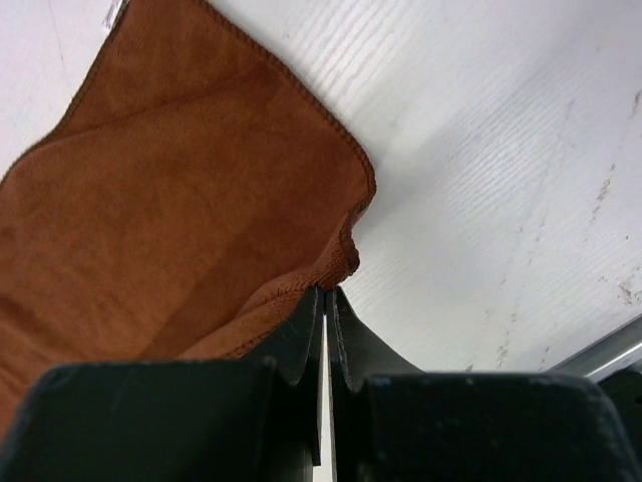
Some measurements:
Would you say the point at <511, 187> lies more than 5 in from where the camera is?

Yes

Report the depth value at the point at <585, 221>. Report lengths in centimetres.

20.6 cm

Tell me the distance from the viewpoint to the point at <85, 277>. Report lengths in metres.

0.281 m

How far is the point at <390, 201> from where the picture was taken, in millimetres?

222 mm

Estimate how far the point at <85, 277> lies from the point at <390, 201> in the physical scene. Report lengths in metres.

0.223 m

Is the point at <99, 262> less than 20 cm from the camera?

No

